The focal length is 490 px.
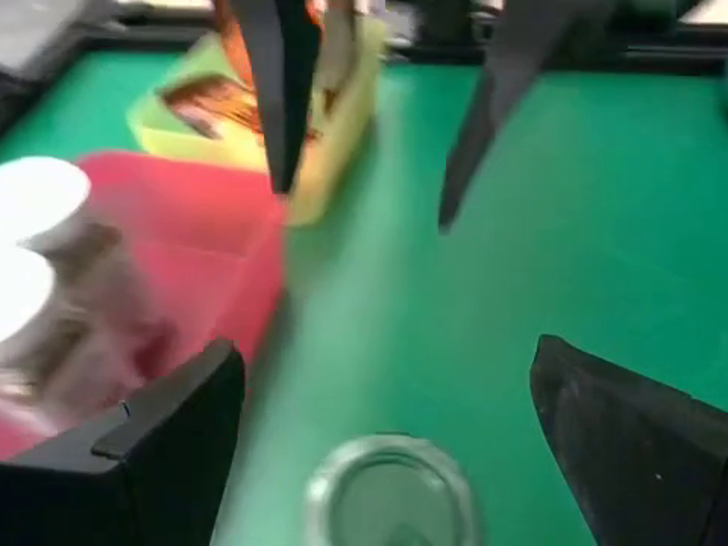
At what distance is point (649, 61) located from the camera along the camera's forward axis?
52.6 centimetres

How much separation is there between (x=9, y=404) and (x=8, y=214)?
7.3 cm

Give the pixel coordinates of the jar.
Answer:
(385,489)

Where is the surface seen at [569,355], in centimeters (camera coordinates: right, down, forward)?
(3.9, 1.6, 9.5)

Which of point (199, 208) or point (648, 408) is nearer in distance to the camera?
point (648, 408)

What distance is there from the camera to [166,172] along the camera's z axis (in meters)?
0.289

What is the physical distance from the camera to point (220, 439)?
0.087m

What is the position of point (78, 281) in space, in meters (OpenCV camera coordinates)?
(-0.122, 0.003, 0.203)

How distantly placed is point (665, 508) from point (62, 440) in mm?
82

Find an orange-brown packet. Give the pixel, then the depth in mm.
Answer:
(223, 105), 358 mm

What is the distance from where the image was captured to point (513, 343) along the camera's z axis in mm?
296

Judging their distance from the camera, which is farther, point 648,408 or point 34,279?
point 34,279

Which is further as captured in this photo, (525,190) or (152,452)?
(525,190)

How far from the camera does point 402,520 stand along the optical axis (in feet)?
0.731

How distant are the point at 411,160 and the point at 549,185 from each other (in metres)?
0.113

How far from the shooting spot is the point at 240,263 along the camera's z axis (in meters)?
0.318

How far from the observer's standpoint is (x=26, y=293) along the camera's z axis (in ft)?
0.530

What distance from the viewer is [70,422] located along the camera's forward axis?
0.189 metres

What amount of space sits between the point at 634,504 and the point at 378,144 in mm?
388
